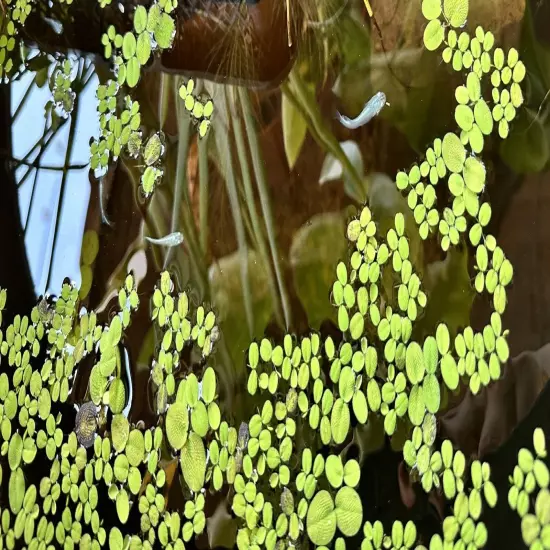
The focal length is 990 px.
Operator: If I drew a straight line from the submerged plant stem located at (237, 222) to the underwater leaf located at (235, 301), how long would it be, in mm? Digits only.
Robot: 44
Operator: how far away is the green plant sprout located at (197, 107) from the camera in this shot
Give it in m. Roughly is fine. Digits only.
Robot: 0.57
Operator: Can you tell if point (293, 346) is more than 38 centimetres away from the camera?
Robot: Yes
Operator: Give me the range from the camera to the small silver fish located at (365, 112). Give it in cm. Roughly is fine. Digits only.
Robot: 51
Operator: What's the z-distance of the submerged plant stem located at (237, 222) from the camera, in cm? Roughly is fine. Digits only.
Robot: 55
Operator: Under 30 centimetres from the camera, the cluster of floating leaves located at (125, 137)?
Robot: No
